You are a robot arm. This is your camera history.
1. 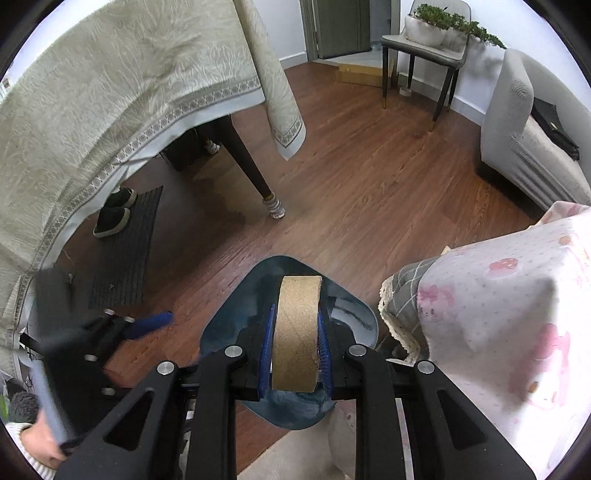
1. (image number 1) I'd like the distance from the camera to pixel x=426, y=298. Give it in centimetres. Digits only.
21.2
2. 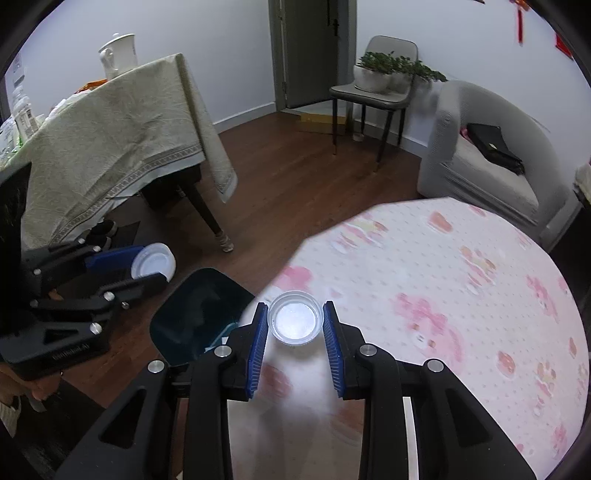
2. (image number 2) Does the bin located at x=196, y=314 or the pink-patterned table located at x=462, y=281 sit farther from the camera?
bin
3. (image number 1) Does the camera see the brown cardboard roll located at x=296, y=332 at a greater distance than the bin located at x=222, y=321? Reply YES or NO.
NO
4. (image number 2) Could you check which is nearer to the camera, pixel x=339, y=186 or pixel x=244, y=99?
pixel x=339, y=186
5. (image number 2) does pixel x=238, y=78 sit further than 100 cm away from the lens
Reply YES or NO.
YES
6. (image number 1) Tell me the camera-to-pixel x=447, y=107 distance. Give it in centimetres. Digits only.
99.1
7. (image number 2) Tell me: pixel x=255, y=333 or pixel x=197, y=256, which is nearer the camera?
pixel x=255, y=333
